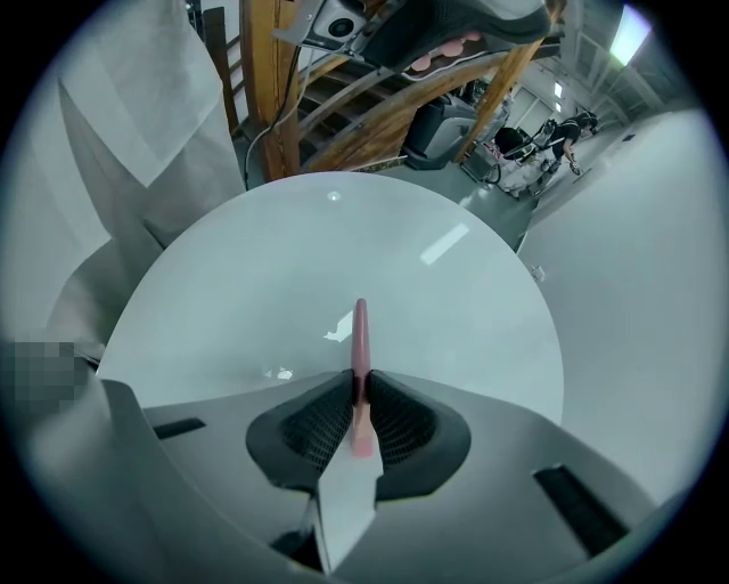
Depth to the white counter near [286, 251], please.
I'd estimate 12.5 centimetres.
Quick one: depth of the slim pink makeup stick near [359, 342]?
11.7 centimetres from the camera.
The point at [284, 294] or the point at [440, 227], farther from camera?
The point at [440, 227], by depth.
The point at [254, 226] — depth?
12.6 centimetres.
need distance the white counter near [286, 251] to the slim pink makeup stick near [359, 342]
It comes to 8.8 centimetres.
